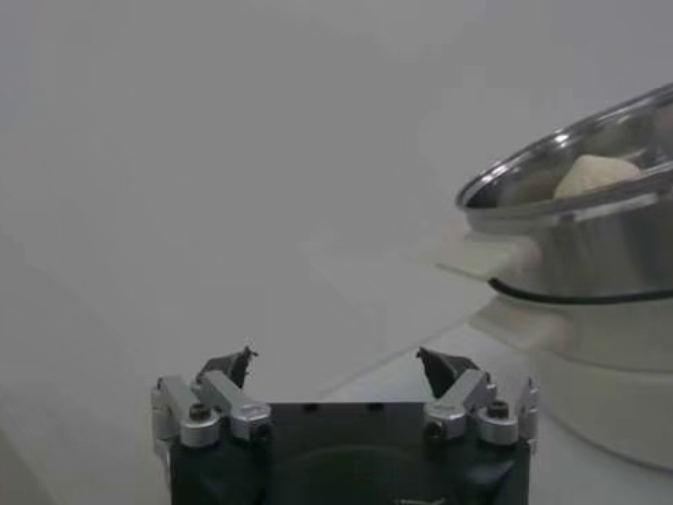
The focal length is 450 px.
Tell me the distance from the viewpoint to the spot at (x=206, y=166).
Approximately 59.8 centimetres.

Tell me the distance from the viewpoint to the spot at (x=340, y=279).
Approximately 65.9 centimetres.

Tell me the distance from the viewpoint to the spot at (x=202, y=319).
Approximately 63.6 centimetres.

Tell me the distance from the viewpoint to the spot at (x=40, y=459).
Approximately 63.6 centimetres.

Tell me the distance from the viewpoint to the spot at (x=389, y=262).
Approximately 66.7 centimetres.

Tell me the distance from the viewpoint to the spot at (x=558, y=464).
Approximately 37.6 centimetres.

